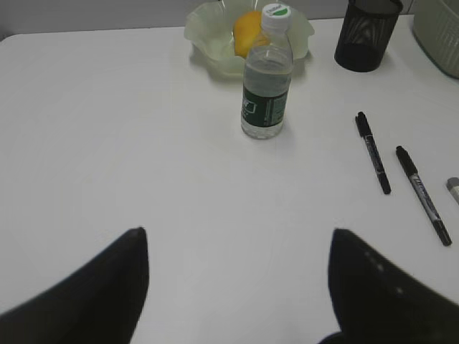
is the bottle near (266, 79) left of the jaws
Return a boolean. False
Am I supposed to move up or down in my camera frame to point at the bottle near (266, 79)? Up.
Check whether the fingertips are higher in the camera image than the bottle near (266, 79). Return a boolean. False.
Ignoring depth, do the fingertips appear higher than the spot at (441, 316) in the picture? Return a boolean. True.
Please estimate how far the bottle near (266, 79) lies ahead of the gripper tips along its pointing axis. 32.2 centimeters.
